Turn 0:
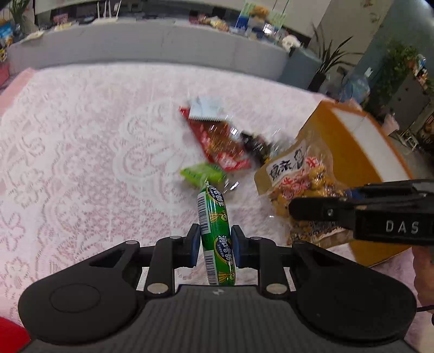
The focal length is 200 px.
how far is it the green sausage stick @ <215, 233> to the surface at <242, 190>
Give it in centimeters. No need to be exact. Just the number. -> 16
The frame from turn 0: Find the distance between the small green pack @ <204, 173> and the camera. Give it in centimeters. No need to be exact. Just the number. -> 25
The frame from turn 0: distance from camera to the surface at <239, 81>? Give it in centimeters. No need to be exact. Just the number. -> 49
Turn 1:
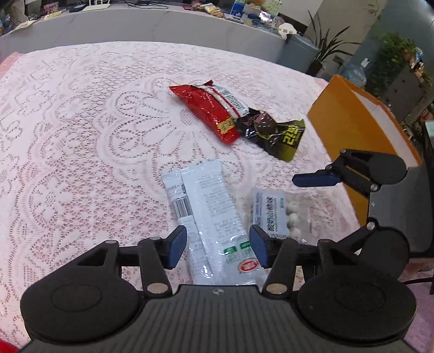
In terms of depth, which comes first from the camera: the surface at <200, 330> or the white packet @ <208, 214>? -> surface at <200, 330>
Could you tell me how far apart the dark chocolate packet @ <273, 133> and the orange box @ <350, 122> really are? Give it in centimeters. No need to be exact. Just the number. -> 15
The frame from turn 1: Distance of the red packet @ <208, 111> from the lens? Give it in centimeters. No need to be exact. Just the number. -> 26
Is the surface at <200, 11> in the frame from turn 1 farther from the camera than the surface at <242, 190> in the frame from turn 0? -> yes
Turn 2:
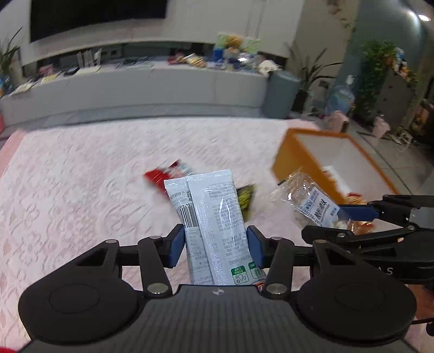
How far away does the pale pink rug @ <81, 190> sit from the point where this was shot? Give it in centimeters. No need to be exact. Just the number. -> 34
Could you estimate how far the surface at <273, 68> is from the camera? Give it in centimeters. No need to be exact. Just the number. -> 143
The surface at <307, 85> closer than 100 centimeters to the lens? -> no
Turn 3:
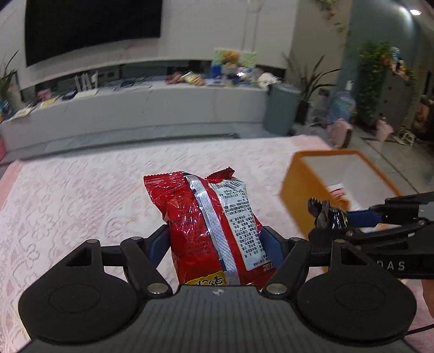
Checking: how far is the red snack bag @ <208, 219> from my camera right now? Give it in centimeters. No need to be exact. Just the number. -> 14
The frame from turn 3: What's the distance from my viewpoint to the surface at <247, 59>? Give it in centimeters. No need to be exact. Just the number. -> 148
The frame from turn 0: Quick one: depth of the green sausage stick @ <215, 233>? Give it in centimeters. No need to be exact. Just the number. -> 14
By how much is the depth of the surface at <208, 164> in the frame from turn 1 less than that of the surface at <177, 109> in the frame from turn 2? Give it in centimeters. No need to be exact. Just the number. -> 122
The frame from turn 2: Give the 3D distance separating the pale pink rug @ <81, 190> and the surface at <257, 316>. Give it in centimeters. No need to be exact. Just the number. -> 41
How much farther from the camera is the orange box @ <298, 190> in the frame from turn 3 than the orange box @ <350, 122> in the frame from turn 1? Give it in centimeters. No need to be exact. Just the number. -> 8
